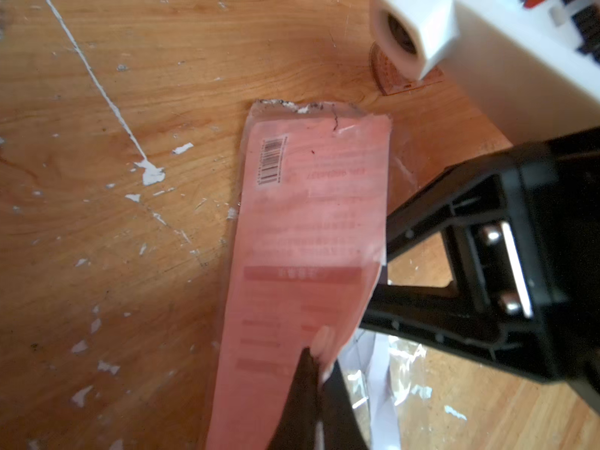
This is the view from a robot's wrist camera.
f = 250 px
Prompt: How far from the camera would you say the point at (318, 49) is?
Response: 7.8 in

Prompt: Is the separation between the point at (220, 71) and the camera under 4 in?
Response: No

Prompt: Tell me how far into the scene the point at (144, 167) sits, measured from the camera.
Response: 5.2 in

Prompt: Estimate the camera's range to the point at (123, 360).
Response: 4.4 in

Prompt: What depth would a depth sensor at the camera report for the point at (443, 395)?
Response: 6.1 in

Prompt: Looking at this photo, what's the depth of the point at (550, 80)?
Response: 2.9 in

